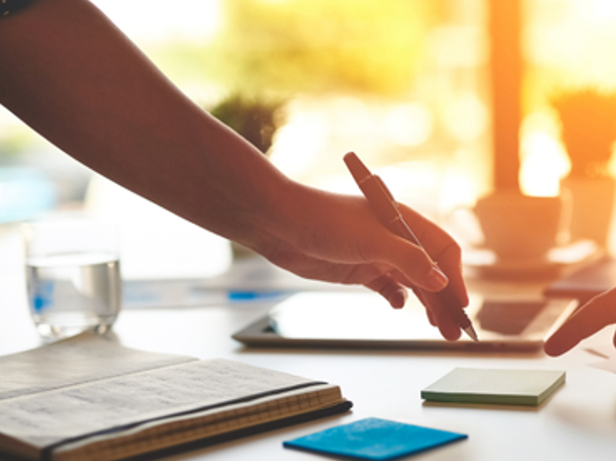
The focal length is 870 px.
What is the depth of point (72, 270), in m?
1.056
